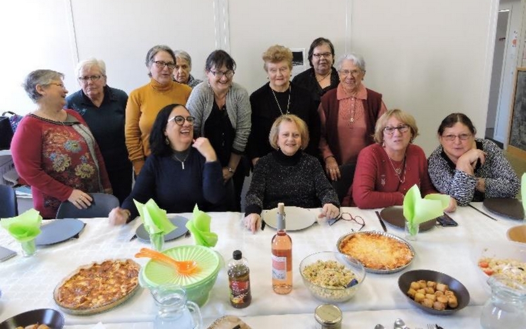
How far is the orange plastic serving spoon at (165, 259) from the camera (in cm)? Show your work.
Edge pixels: (136, 253), (198, 271)
Actual size across the line of sight ~ 22.2 cm
Size in pixels = sqrt((198 - 136)**2 + (271 - 253)**2) = 65 px
Focal length ~ 370 px
Depth = focal length * actual size / size in pixels = 370 * 22.2 / 65 = 126.4 cm
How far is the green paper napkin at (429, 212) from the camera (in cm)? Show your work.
Edge pixels: (429, 194), (414, 236)
Actual size across the line of sight ~ 18.8 cm
Size in pixels = sqrt((429 - 414)**2 + (236 - 194)**2) = 45 px
Depth = focal length * actual size / size in pixels = 370 * 18.8 / 45 = 154.6 cm
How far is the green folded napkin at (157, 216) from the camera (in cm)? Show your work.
Edge pixels: (133, 199), (176, 228)
Actual size across the line of sight ~ 21.5 cm
Size in pixels = sqrt((176 - 133)**2 + (228 - 199)**2) = 52 px
Depth = focal length * actual size / size in pixels = 370 * 21.5 / 52 = 153.0 cm
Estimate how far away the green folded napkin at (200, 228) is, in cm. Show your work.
Edge pixels: (194, 207), (215, 246)
Actual size across the line of sight ~ 17.6 cm
Size in pixels = sqrt((215 - 194)**2 + (246 - 207)**2) = 44 px
Depth = focal length * actual size / size in pixels = 370 * 17.6 / 44 = 148.0 cm
